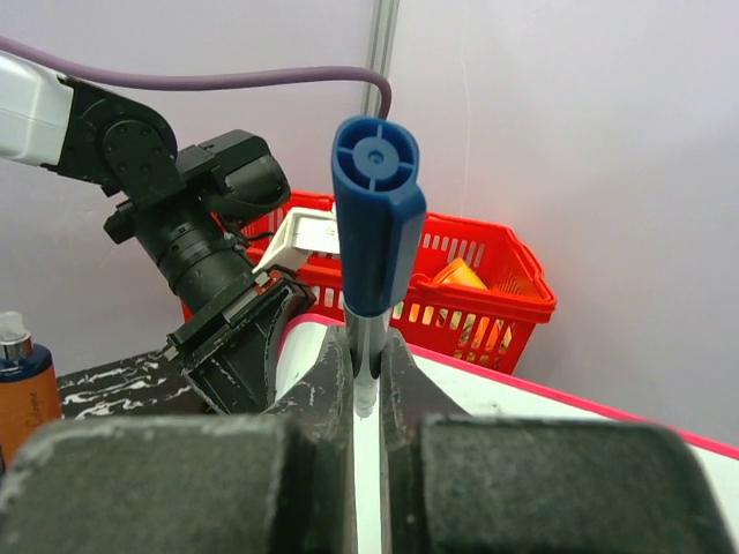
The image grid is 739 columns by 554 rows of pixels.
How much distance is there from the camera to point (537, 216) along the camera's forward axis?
707mm

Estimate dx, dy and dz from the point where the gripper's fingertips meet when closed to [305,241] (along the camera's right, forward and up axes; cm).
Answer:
(-4.5, 15.7, 4.6)

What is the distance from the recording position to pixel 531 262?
0.598 metres

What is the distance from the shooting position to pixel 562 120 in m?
0.657

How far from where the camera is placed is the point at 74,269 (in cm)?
62.0

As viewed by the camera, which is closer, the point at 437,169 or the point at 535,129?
the point at 535,129

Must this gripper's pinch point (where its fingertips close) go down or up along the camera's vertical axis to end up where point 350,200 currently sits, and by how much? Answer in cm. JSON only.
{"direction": "up", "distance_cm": 3.1}

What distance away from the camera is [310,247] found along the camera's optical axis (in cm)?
30.6

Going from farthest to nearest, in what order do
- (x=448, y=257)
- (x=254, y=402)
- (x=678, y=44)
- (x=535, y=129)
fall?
(x=448, y=257) → (x=535, y=129) → (x=678, y=44) → (x=254, y=402)

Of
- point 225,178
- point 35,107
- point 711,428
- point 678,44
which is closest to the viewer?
point 35,107

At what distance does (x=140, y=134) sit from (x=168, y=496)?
0.314m

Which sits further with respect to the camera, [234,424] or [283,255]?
[283,255]

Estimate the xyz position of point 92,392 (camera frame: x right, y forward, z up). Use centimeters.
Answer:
(-37.3, 59.4, -14.8)

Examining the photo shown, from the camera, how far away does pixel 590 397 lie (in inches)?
27.31

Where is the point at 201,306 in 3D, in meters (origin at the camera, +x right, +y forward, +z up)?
(-0.122, 0.320, -0.017)

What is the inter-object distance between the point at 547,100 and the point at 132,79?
0.586 metres

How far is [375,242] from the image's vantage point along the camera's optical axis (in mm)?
70

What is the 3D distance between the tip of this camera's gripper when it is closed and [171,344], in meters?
0.209

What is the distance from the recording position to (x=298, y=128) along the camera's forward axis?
31.07 inches

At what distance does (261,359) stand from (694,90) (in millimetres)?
592

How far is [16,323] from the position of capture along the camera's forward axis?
42.0cm

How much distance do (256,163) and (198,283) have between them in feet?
0.345

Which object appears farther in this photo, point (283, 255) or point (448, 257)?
point (448, 257)

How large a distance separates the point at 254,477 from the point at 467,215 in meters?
0.793

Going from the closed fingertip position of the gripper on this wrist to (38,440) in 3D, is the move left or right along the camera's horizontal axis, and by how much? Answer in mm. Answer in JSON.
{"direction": "left", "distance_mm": 24}

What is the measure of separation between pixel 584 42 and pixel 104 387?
812 millimetres

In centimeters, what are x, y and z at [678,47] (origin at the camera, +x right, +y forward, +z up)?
(37.2, 54.7, 28.6)
